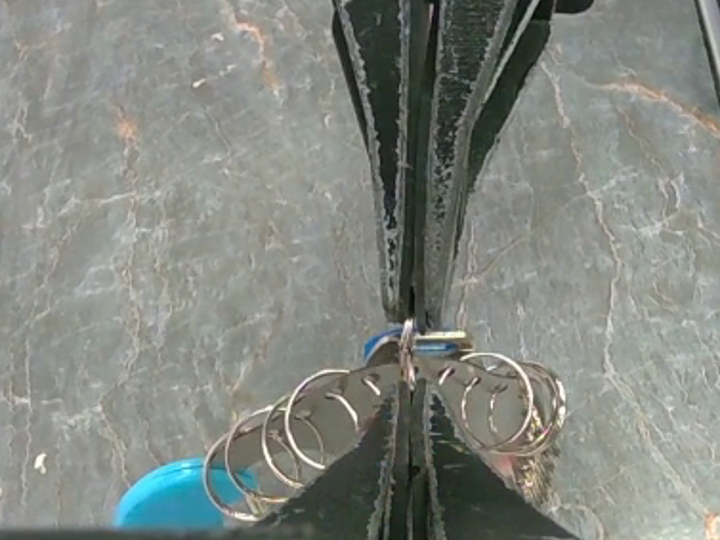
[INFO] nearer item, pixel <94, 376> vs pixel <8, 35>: pixel <94, 376>
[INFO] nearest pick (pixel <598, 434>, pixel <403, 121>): pixel <403, 121>
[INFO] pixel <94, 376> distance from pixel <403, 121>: 31 cm
